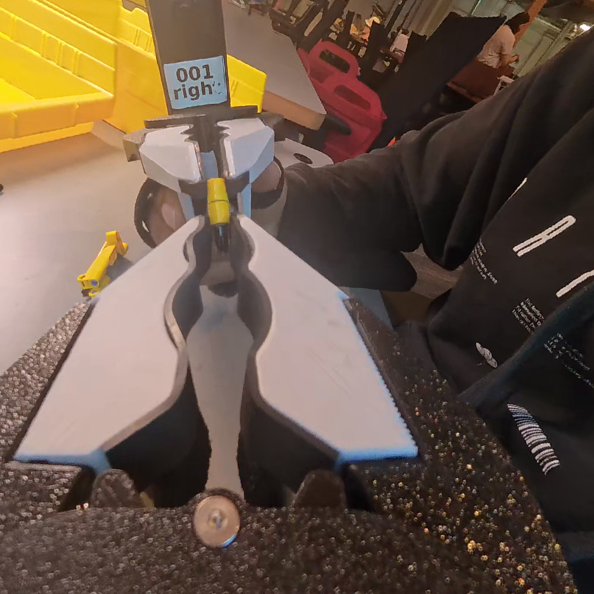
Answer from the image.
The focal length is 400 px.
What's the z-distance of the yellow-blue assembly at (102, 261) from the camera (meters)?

0.265 m

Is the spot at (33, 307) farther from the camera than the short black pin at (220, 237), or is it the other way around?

the spot at (33, 307)

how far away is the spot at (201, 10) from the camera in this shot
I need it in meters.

0.220 m

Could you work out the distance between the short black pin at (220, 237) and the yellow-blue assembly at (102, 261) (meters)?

0.167 m

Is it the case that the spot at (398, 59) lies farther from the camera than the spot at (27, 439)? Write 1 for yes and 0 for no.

1

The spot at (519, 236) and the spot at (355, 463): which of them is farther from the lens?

the spot at (519, 236)

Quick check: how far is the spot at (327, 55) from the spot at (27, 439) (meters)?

1.584 m

